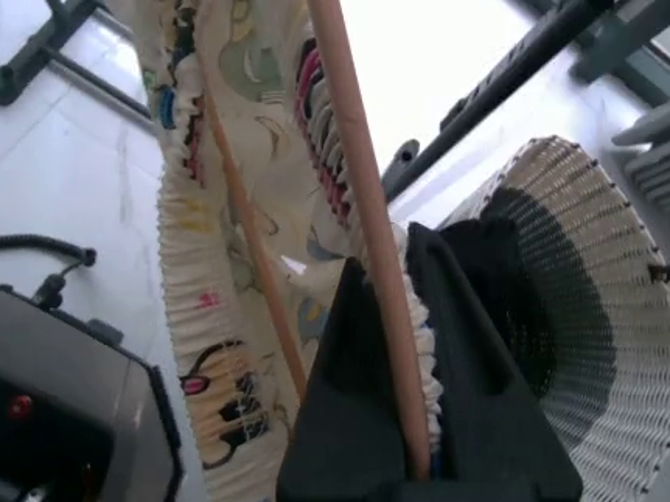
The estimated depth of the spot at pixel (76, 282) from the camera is 96.6 cm.
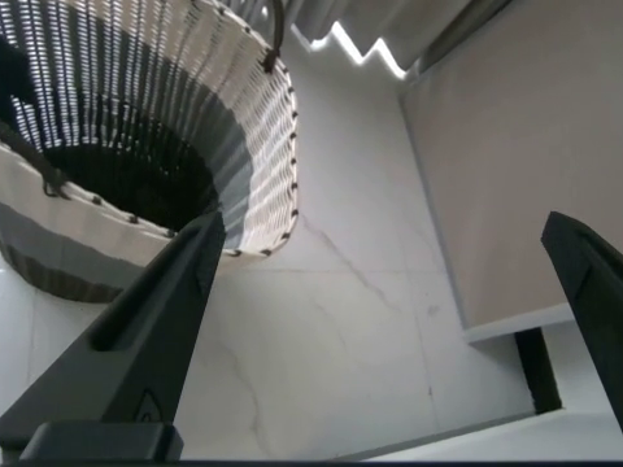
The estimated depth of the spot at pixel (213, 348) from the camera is 83.9 cm.
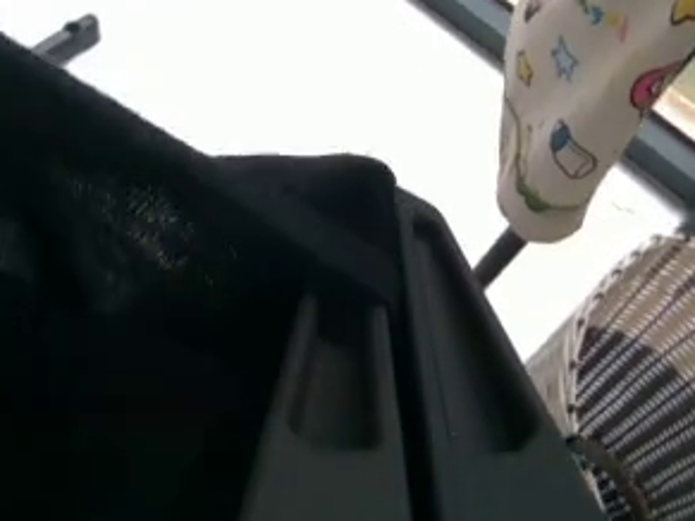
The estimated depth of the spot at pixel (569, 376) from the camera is 62.3 cm.
